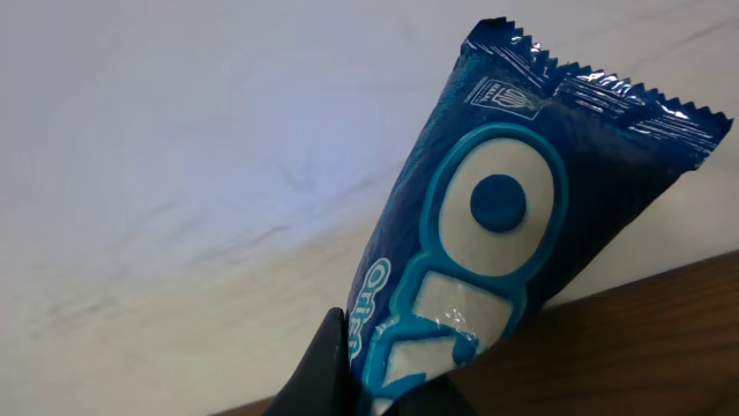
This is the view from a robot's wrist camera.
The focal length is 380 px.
depth of the surface at (538, 343)
No need to be exact. 238 mm
What's the distance from my viewpoint to the surface at (711, 338)? No need to be exact. 196 mm
From the camera's point of view, is the surface at (417, 61) or the surface at (651, 316) farther away? The surface at (651, 316)
How far do you reckon the surface at (417, 61) is from the surface at (711, 338)? No need to be exact. 211 mm
Say the depth of the surface at (654, 370). No need to be exact. 198 mm
Depth-wise, the surface at (243, 155) or the surface at (313, 364): which comes first? The surface at (313, 364)
